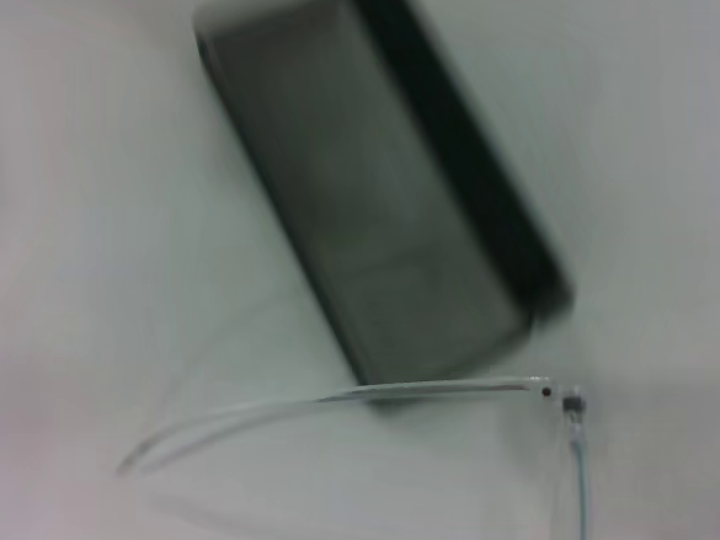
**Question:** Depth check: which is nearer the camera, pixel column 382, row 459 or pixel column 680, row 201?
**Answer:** pixel column 382, row 459

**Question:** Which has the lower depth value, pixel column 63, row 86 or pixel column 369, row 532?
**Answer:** pixel column 369, row 532

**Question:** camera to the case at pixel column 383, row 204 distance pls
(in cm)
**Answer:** approx. 28.9 cm

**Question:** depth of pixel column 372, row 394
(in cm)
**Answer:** approx. 26.6 cm

